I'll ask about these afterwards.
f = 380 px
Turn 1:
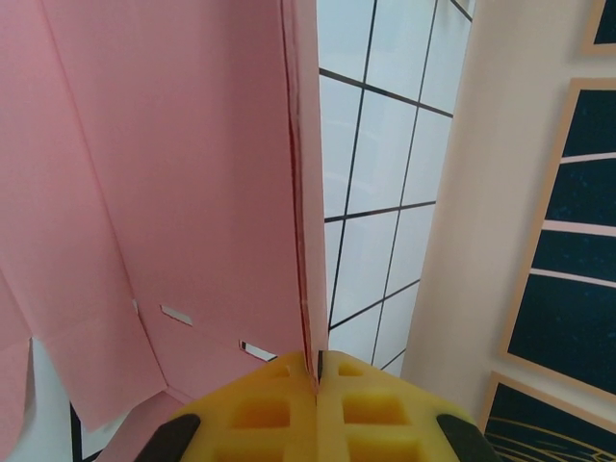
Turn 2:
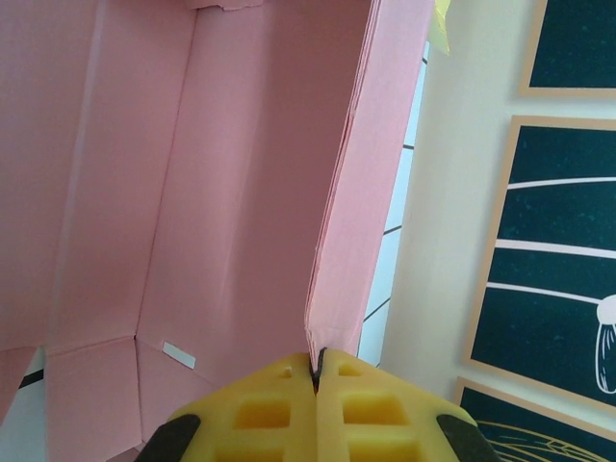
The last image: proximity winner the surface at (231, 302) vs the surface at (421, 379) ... surface at (231, 302)
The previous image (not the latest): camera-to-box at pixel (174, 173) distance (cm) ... 13.6
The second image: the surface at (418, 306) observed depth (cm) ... 53.7
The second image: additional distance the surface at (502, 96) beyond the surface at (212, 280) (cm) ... 29.4
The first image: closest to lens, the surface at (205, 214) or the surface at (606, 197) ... surface at (205, 214)
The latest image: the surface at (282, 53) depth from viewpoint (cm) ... 13.9
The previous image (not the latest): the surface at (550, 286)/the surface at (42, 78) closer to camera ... surface at (42, 78)
